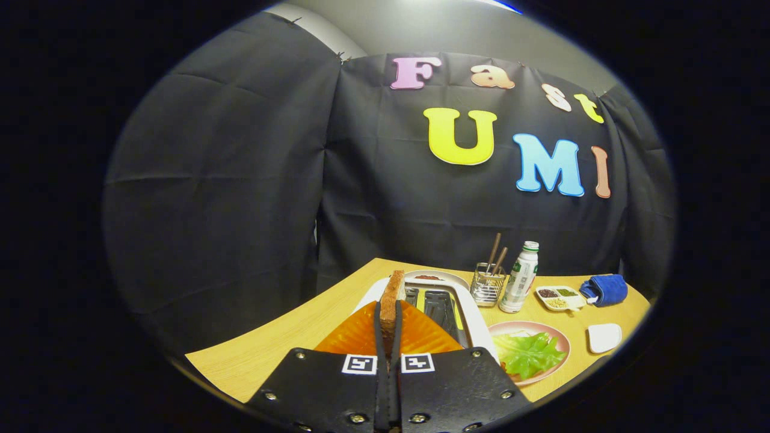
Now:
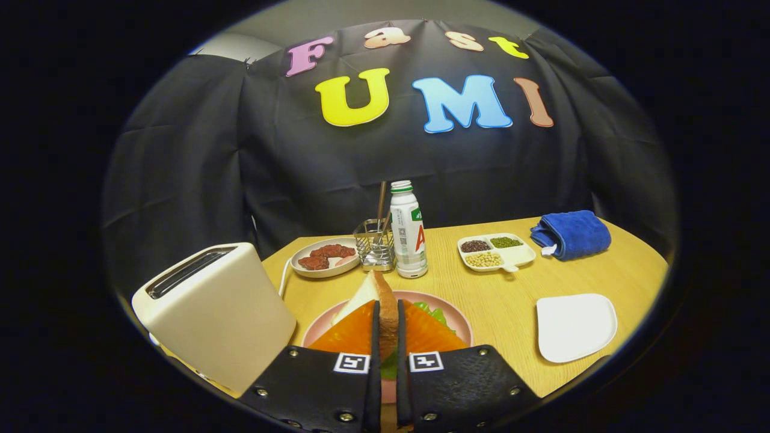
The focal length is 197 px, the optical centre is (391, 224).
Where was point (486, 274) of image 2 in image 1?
[558, 312]
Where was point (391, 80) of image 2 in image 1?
[496, 127]
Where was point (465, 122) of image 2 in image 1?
[550, 187]
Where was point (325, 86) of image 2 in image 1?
[434, 113]
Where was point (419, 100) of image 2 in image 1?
[517, 155]
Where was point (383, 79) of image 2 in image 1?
[491, 124]
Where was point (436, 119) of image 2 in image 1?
[527, 178]
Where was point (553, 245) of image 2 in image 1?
[595, 297]
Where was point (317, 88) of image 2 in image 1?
[426, 113]
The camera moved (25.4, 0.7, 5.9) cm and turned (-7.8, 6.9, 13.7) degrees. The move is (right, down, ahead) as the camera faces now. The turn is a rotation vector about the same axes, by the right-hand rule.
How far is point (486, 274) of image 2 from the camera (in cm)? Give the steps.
Same point in image 1: (558, 312)
Lens distortion: too large to triangulate
Depth by eye ≈ 32.7 cm
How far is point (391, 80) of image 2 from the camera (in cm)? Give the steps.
Same point in image 1: (496, 127)
Lens distortion: too large to triangulate
Depth by eye ≈ 59.9 cm
